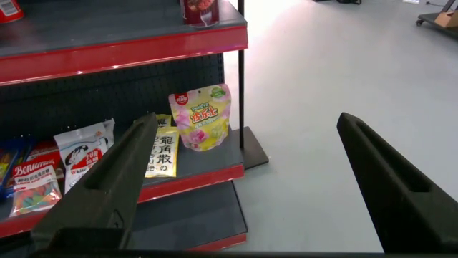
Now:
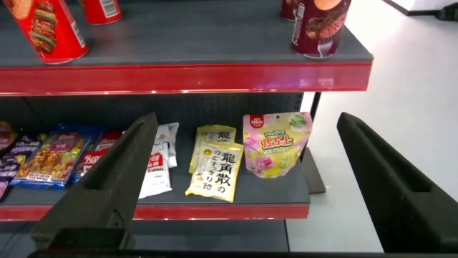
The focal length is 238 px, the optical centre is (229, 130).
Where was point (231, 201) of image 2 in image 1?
[174, 175]
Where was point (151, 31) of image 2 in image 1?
[57, 24]
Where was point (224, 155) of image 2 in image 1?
[162, 138]
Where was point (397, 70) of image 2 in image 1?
[313, 48]
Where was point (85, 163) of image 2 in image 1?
[16, 175]
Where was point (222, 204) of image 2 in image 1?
[167, 180]
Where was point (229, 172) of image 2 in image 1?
[169, 152]
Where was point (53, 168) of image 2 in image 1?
out of view
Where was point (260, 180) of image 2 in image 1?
[199, 153]
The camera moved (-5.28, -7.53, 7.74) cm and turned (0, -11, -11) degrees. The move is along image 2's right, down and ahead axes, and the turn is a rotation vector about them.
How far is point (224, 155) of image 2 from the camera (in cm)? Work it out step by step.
Match in image 1: (162, 138)
Lens distortion: small
Without the rotation = (162, 138) rotated by (0, 11, 11) degrees = (209, 130)
Parallax in y = 130 − 155 = -25 px
Pixels from centre = 130 − 130 = 0 px
Depth = (focal length × move down − pixels from centre × move ahead) ÷ parallax = (238 × (-7.53) − 0 × 7.74) ÷ (-25) = (-1792.14 − 0) ÷ (-25) = -1792.14 ÷ (-25) = 71.7 cm
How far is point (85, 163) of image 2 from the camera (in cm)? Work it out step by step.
Match in image 1: (16, 175)
Lens distortion: small
Without the rotation = (16, 175) rotated by (0, 11, 11) degrees = (83, 137)
Parallax in y = 137 − 163 = -26 px
Pixels from centre = 137 − 130 = 7 px
Depth = (focal length × move down − pixels from centre × move ahead) ÷ parallax = (238 × (-7.53) − 7 × 7.74) ÷ (-26) = (-1792.14 − 54.18) ÷ (-26) = -1846.32 ÷ (-26) = 71.0 cm
